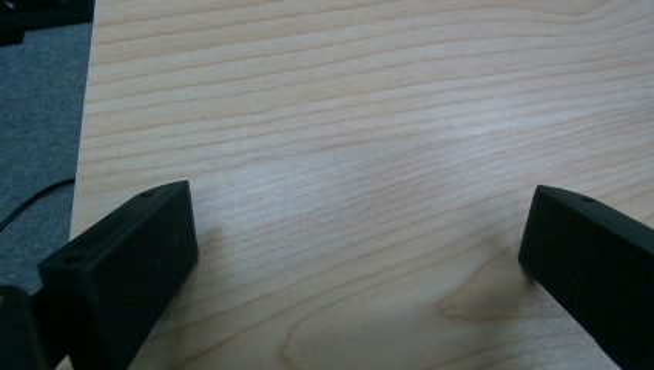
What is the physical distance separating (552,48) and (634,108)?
0.129ft

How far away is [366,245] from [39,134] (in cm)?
109.3

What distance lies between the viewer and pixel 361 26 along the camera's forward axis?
0.146 metres

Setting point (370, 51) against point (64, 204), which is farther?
point (64, 204)

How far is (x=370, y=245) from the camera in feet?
0.358

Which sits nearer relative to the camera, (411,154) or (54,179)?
(411,154)

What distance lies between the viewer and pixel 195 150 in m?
0.123

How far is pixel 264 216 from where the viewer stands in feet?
0.371

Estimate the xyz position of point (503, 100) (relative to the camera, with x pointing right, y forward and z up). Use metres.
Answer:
(0.070, 0.132, 0.033)

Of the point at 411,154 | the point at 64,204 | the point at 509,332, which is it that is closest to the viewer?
the point at 509,332

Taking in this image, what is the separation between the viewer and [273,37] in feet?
0.469

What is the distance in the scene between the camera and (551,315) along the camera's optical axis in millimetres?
100

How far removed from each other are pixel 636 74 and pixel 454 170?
0.093 meters

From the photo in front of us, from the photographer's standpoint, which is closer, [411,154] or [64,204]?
[411,154]

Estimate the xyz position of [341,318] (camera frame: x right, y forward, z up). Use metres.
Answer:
(0.004, 0.101, -0.040)

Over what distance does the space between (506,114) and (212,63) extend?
0.393 ft

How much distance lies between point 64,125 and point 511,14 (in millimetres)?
1069

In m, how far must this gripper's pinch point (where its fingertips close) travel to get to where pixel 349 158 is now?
0.019

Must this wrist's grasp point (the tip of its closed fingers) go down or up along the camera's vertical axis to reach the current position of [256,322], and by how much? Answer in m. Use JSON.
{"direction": "down", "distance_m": 0.034}

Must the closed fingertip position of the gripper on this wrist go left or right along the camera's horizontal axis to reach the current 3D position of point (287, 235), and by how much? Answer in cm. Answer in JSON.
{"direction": "left", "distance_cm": 2.3}

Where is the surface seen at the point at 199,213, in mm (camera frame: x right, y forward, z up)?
(-43, 114, -10)

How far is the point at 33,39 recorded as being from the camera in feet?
3.290

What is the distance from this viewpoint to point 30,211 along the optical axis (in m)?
0.775

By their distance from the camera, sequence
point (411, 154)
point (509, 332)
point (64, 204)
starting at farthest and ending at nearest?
point (64, 204)
point (411, 154)
point (509, 332)

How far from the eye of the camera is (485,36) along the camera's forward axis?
0.145m

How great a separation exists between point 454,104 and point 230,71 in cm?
9.1

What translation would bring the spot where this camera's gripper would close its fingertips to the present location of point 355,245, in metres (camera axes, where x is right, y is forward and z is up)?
(0.000, -0.004, -0.012)
